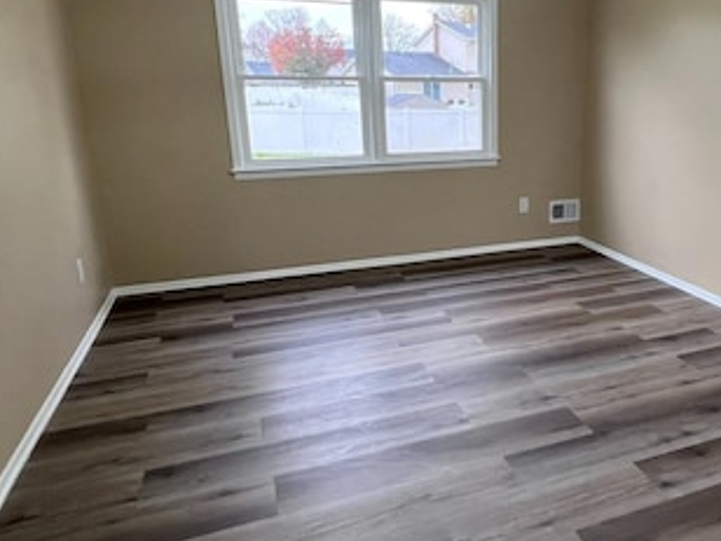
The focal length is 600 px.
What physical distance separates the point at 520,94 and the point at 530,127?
270 millimetres

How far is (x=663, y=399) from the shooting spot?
247 cm

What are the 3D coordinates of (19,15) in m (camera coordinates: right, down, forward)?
(-1.48, -1.17, 3.16)

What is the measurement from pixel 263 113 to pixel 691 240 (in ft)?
9.90

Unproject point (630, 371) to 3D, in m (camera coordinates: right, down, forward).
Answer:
(1.31, 0.49, 2.74)

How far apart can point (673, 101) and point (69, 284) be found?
3.64 meters

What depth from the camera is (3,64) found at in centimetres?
290

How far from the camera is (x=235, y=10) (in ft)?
13.5

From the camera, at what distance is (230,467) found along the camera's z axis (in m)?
2.42

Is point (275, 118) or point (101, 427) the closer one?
point (101, 427)

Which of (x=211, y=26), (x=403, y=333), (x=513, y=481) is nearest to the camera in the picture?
(x=513, y=481)

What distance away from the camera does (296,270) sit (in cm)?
464

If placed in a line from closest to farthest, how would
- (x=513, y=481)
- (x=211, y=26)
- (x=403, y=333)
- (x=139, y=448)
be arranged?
1. (x=513, y=481)
2. (x=139, y=448)
3. (x=403, y=333)
4. (x=211, y=26)

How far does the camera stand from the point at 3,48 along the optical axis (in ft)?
9.57

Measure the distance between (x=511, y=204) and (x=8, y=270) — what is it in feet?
10.9

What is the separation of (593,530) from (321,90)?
3.41m

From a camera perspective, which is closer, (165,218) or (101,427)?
(101,427)

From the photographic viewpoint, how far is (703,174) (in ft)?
11.2

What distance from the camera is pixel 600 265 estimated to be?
4.37 metres

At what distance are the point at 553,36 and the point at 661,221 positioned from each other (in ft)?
5.62

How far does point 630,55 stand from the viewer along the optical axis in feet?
13.1

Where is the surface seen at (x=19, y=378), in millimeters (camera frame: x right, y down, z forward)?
(-1239, 401, 2722)

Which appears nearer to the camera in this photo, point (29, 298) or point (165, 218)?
point (29, 298)
